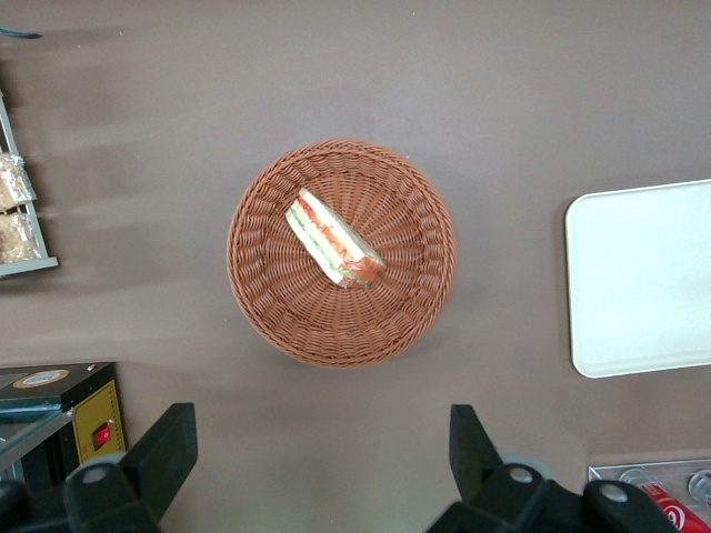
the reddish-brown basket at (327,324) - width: 29cm.
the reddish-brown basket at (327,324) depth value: 61cm.
